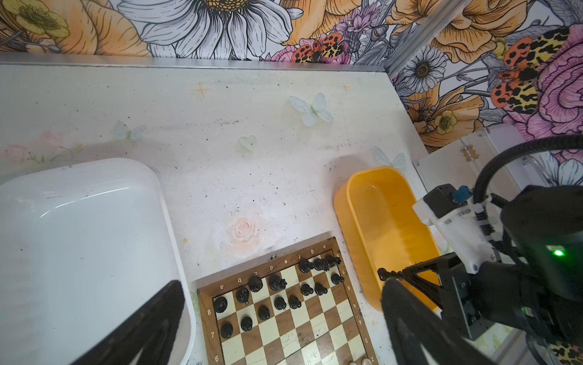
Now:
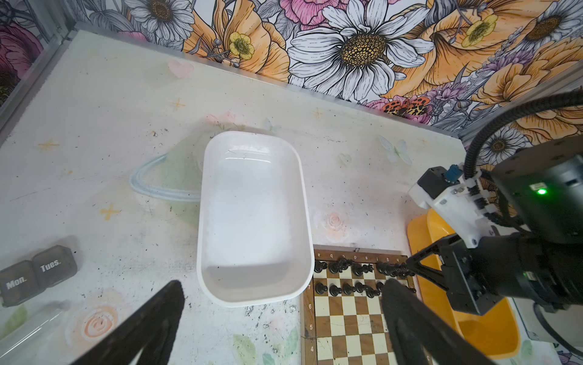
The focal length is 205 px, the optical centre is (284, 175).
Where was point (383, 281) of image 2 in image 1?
[309, 280]
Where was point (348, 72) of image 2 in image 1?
[227, 23]
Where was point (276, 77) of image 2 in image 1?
[130, 52]
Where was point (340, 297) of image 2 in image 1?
[256, 326]
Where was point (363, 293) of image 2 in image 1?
[286, 306]
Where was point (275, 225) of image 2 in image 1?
[155, 272]
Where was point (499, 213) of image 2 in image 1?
moved
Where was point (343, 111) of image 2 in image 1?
[238, 77]
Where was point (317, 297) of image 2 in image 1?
[225, 343]
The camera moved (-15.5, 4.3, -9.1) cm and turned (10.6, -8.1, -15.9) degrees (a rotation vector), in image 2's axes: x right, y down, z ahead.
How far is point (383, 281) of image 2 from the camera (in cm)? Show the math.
Same point in image 1: (309, 280)
Lens distortion: small, but non-square pixels can throw off triangulation
Depth by eye ≈ 38.7 cm
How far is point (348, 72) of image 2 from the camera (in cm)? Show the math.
Same point in image 1: (227, 23)
Lens distortion: small, but non-square pixels can throw off triangulation
Depth by eye ≈ 55.1 cm
